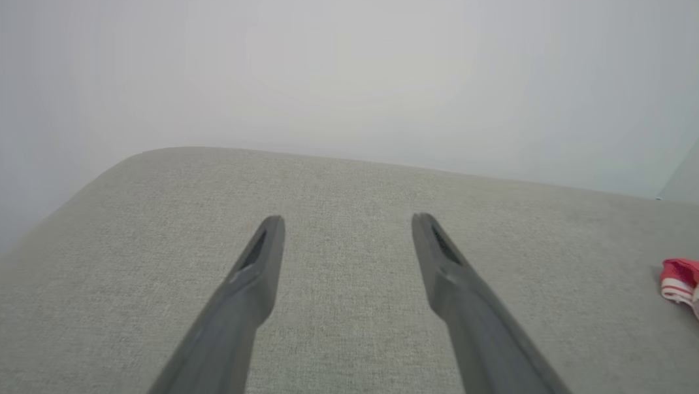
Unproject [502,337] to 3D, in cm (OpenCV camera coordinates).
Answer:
(3.0, 2.7, 6.4)

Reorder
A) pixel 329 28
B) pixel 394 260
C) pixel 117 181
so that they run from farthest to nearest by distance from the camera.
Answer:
pixel 329 28, pixel 117 181, pixel 394 260

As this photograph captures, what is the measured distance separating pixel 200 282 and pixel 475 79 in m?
0.53

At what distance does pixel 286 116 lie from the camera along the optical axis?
1.954 ft

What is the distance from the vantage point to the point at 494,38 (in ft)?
1.69

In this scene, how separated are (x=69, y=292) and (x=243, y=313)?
0.823ft

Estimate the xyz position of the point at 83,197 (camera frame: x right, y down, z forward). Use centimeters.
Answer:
(-29.7, 0.1, 34.9)

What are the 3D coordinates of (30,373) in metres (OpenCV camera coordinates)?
(-0.194, 0.108, 0.190)

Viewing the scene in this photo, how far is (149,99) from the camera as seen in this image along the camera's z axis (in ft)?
1.91

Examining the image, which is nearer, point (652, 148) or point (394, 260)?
point (394, 260)

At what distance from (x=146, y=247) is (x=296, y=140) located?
1.260 ft

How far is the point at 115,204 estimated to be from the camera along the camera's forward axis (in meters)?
0.33

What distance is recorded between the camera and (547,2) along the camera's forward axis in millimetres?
483

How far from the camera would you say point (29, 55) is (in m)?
0.53

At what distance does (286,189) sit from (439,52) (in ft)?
1.20

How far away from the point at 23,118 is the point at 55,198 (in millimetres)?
192

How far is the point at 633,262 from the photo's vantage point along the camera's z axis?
12.23 inches

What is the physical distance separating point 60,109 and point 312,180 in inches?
22.90

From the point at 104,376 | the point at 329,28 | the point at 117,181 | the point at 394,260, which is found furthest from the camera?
the point at 329,28

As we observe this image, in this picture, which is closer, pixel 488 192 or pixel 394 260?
pixel 394 260

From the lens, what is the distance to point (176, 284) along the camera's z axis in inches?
9.77

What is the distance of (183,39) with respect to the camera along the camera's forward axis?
52.0 cm
